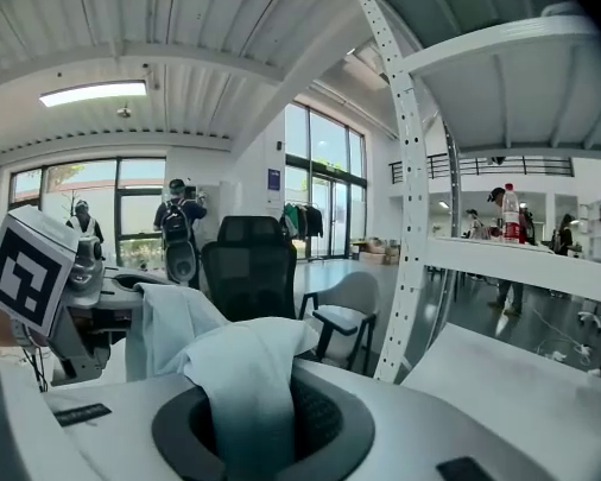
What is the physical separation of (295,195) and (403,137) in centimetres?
417.1

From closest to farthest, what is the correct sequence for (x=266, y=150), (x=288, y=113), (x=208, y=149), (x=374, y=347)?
(x=374, y=347) < (x=208, y=149) < (x=266, y=150) < (x=288, y=113)

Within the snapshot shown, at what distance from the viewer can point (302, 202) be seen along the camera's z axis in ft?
14.91

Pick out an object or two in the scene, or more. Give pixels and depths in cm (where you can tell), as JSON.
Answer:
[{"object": "clothing", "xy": [241, 405]}, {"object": "chair", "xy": [253, 272], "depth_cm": 88.9}]

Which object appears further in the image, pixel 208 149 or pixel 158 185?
pixel 208 149

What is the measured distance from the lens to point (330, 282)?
3.17m

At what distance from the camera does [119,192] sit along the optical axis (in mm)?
2089

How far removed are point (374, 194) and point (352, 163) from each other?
1213 millimetres

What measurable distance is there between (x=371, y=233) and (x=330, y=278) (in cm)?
295.3

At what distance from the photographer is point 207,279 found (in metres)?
0.80

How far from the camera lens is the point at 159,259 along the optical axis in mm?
2567

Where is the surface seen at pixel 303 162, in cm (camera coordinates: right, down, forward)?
(10.9, -201.9, 449.0)

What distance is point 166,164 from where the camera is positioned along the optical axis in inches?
96.32

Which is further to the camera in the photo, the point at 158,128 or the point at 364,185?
the point at 364,185

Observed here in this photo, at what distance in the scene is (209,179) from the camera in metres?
2.93

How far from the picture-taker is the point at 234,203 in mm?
3162

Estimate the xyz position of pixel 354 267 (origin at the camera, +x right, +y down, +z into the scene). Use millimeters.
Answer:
(1344, 656, 4354)

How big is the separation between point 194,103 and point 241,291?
2.67m
